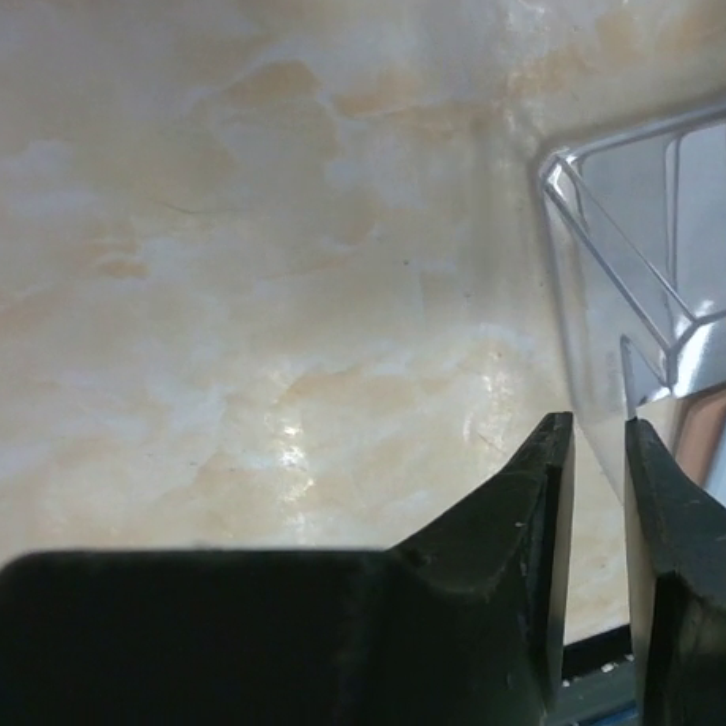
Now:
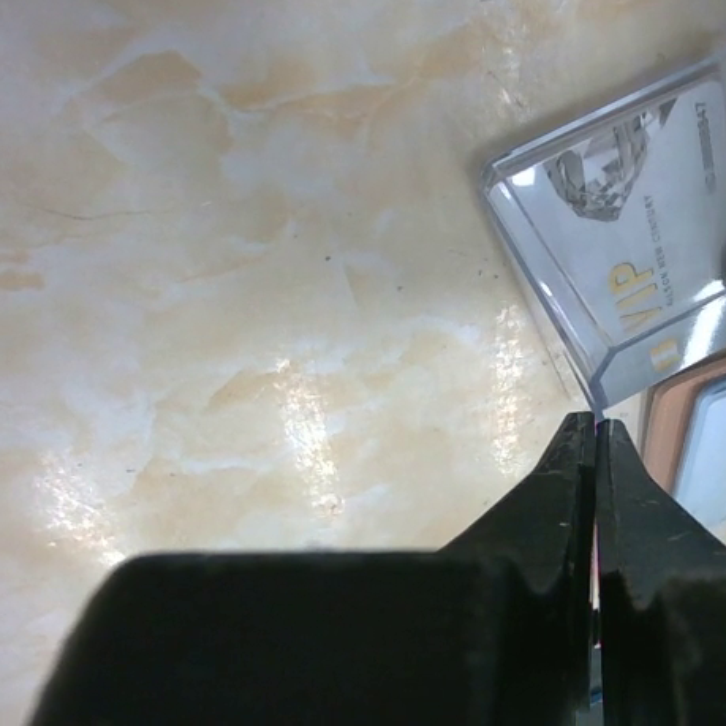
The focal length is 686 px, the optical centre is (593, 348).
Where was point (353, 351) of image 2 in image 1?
[416, 355]
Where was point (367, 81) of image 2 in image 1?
[464, 97]
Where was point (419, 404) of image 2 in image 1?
[470, 410]
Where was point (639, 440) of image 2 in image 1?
[672, 448]
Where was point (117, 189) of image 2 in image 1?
[227, 186]
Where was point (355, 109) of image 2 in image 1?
[450, 123]
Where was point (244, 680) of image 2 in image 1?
on the gripper
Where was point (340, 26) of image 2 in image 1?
[448, 45]
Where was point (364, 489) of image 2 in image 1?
[407, 494]
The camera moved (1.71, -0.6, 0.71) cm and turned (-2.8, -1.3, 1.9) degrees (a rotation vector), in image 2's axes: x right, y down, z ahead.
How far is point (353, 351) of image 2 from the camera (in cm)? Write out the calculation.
Same point in image 1: (416, 355)
Lens distortion: small
With the camera's turn undone = (416, 355) rotated by (2.8, 1.3, -1.9) degrees = (432, 327)
Disparity in x = 432 - 353 = 79 px
Pixels from centre = 432 - 593 = -161 px
Depth = (focal length × move right - pixels from centre × move ahead) / disparity = (686 × 1.71 - (-161) × 0.71) / 79 = (1173.06 - (-114.31)) / 79 = 1287.37 / 79 = 16.3 cm
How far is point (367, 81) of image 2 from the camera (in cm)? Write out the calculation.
Same point in image 1: (464, 97)
Lens distortion: small
With the camera's turn undone = (464, 97) rotated by (2.8, 1.3, -1.9) degrees = (469, 64)
Disparity in x = 469 - 367 = 102 px
Pixels from centre = 469 - 593 = -124 px
Depth = (focal length × move right - pixels from centre × move ahead) / disparity = (686 × 1.71 - (-124) × 0.71) / 102 = (1173.06 - (-88.04)) / 102 = 1261.1 / 102 = 12.4 cm
